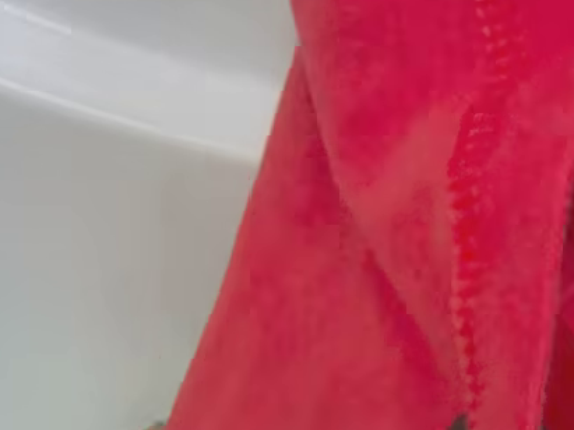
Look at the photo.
How far is the surface at column 180, row 147 from where the picture was taken? Answer in a sentence.

The depth at the surface at column 180, row 147 is 19.2 centimeters.

How far is the surface at column 190, row 303 from where the picture was taken? Answer in a sentence.

The depth at the surface at column 190, row 303 is 24.2 centimeters.

How far is the surface at column 70, row 80 from where the picture was taken? Answer in a sentence.

The depth at the surface at column 70, row 80 is 19.5 centimeters.

How far is the surface at column 185, row 204 from where the picture was taken? Answer in a sentence.

The depth at the surface at column 185, row 204 is 20.6 centimeters.

